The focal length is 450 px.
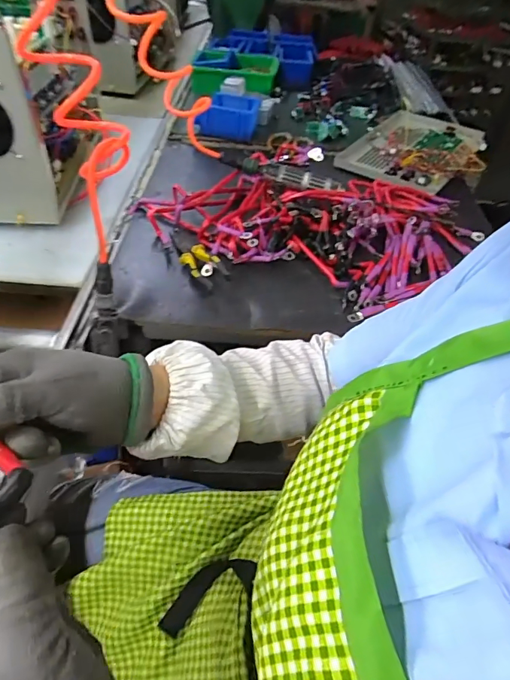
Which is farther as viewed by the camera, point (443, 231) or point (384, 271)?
point (443, 231)

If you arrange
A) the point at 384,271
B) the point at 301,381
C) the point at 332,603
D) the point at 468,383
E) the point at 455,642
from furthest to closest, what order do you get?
1. the point at 384,271
2. the point at 301,381
3. the point at 468,383
4. the point at 332,603
5. the point at 455,642

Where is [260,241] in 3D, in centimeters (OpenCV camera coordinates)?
(1.0, -16.6, 76.9)

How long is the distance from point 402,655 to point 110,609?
1.413ft

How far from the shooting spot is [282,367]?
0.412 meters

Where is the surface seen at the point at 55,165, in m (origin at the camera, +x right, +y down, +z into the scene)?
(-0.386, -0.337, 0.878)

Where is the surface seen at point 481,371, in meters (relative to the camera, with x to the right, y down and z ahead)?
(0.126, 0.018, 0.253)

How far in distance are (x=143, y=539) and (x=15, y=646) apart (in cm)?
36.4

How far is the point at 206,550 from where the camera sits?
1.720ft

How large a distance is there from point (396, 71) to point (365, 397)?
4.801ft

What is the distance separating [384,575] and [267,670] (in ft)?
0.269

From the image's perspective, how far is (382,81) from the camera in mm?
1346

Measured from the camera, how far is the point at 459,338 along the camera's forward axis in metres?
0.271

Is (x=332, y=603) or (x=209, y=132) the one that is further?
(x=209, y=132)

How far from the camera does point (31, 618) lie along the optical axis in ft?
0.711

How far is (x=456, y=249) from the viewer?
85.1 centimetres

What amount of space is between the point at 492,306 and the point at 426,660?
0.191m

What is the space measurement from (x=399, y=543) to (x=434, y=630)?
4.1 cm

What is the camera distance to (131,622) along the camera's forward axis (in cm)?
51.9

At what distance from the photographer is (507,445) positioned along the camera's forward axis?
197 mm

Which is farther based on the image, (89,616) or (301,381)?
(89,616)

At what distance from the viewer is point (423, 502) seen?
23.3 centimetres

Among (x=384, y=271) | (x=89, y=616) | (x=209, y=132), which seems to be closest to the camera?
(x=89, y=616)
